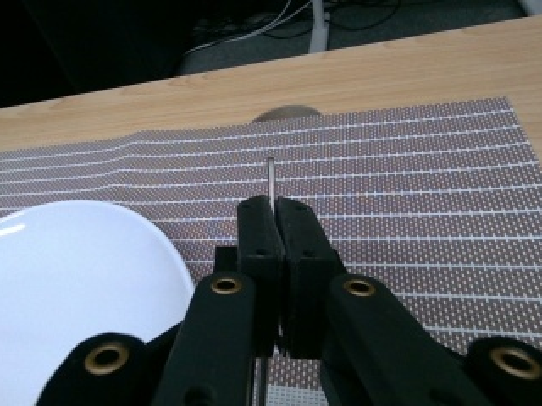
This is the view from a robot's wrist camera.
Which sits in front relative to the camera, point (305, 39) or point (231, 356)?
point (231, 356)

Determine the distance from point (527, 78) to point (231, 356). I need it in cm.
22.9 cm

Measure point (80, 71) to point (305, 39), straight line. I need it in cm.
90.5 cm

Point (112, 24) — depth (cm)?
121.5 cm

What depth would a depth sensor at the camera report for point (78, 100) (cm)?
31.4 cm

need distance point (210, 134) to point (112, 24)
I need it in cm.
124.0 cm

